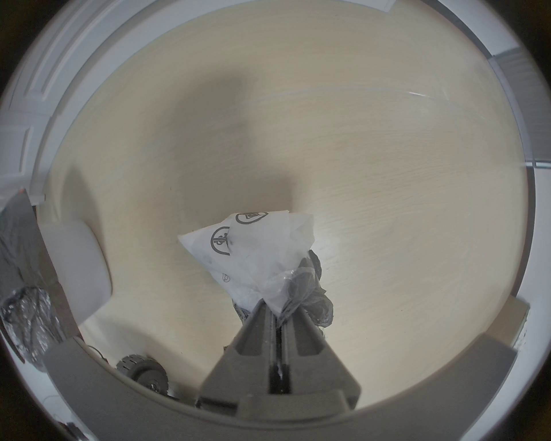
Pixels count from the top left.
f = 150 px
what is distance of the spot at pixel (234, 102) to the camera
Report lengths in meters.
0.129
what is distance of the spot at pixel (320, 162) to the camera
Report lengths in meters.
0.139
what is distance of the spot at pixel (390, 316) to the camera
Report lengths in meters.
0.165
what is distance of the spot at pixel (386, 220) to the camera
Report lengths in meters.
0.146
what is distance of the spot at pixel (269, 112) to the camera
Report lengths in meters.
0.131
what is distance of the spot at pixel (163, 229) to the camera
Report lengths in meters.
0.151
